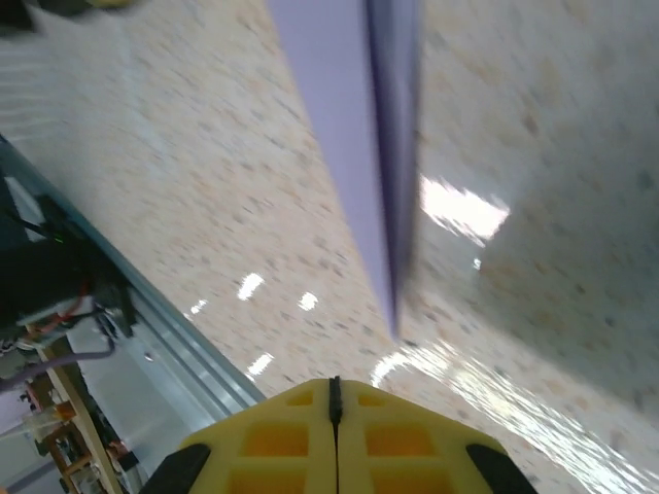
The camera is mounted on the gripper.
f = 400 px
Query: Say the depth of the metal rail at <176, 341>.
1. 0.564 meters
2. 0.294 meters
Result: 2
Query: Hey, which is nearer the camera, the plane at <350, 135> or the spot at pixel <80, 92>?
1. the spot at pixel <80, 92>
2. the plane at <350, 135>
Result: 2
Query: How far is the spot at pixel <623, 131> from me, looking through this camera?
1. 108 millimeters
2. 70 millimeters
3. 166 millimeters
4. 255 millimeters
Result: 2
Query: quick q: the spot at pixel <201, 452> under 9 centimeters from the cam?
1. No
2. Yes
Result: 2
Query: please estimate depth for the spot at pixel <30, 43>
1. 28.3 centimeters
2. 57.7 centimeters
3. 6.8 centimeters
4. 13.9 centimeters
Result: 1
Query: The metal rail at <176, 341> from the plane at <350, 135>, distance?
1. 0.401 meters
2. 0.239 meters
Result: 2
